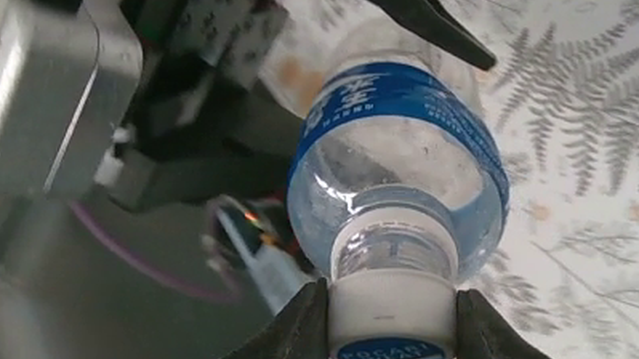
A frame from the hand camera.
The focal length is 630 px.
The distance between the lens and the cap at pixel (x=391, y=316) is 13.2cm.
